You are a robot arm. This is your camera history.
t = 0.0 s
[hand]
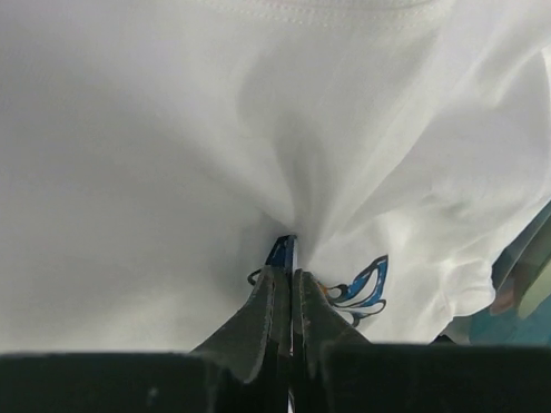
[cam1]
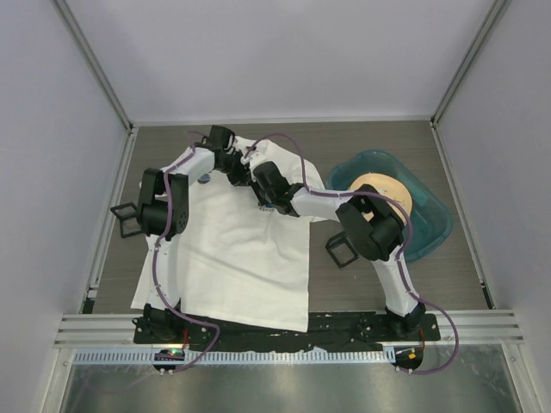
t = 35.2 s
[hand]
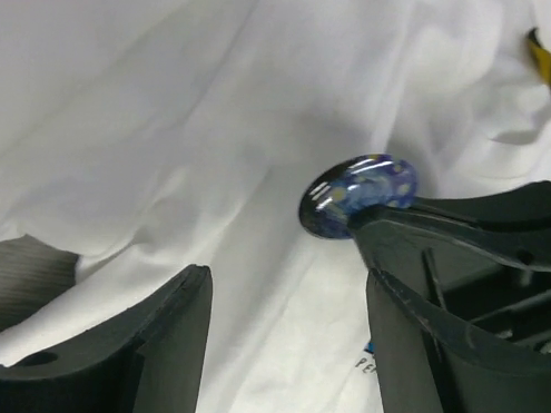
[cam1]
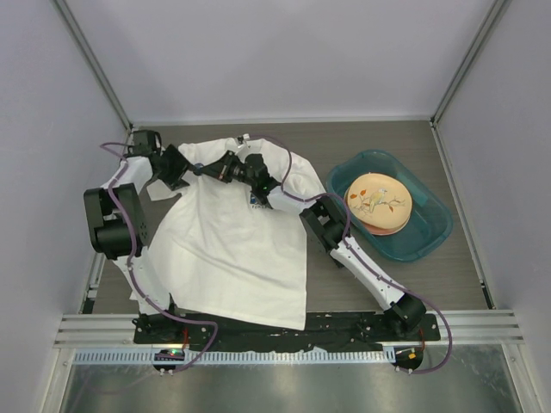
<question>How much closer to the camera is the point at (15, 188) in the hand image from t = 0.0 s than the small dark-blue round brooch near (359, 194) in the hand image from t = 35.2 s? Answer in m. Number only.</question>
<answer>0.051</answer>
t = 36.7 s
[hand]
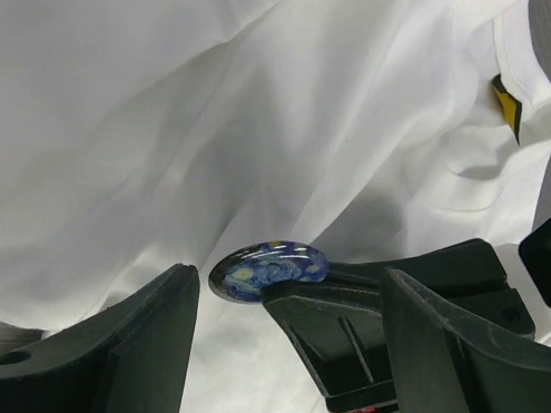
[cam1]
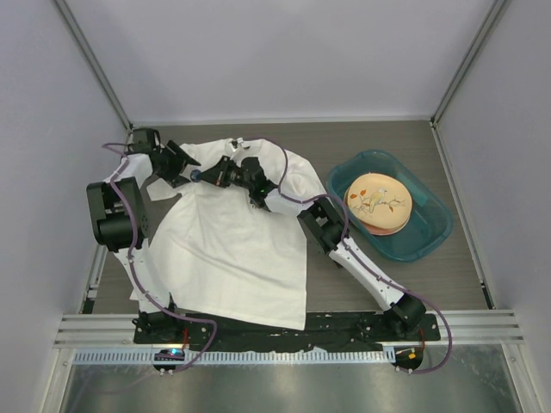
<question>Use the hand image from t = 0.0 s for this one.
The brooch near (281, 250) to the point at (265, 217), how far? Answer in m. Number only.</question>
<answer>0.018</answer>
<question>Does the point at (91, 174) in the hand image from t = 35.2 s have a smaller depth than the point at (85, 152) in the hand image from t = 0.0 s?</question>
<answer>No</answer>
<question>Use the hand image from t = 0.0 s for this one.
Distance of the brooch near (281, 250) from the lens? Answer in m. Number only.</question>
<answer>0.165</answer>
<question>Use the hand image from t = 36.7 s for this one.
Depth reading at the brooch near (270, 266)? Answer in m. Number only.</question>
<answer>0.152</answer>
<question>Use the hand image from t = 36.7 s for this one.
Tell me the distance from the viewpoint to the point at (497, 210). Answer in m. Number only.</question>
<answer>0.354</answer>
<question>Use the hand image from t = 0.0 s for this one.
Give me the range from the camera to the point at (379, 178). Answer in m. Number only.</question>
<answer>0.146</answer>
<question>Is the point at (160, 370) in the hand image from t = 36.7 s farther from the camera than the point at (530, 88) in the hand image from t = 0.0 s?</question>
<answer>No</answer>
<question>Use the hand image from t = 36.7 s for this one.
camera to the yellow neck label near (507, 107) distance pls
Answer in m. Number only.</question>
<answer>0.287</answer>
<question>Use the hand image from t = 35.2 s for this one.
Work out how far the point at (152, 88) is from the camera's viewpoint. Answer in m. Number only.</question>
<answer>0.149</answer>
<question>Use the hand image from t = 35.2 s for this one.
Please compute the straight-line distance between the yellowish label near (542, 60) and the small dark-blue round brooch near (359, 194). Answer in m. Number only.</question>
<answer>0.202</answer>
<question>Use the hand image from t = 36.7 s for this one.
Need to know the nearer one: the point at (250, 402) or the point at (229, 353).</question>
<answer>point at (229, 353)</answer>
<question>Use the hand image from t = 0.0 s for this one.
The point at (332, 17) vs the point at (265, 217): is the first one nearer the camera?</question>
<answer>Yes</answer>
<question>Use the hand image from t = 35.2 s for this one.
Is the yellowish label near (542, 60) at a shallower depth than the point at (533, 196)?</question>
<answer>No</answer>
